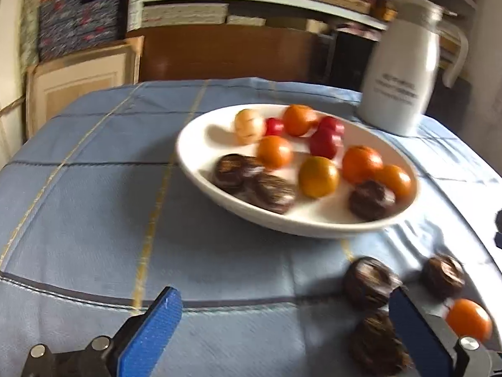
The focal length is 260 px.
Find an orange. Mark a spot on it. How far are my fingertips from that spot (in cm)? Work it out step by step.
Where the fingertips would meet: pixel (284, 285), depth ≈ 13.1 cm
Orange: pixel (361, 161), depth ≈ 24.7 cm
Ahead = object depth - fingertip depth = 24.7 - 13.1 = 11.6 cm
Right of the fingertips ≈ 7.8 cm
Down from the fingertips ≈ -9.2 cm
Straight-line distance = √(ahead² + right² + down²) = √(11.6² + 7.8² + (-9.2)²) = 16.7 cm
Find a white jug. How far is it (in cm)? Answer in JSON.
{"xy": [398, 81], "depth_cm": 39.8}
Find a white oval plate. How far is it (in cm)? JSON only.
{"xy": [208, 138], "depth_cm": 27.7}
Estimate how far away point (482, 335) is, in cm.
12.6
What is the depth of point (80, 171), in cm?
22.2
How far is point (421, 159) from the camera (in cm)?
39.1
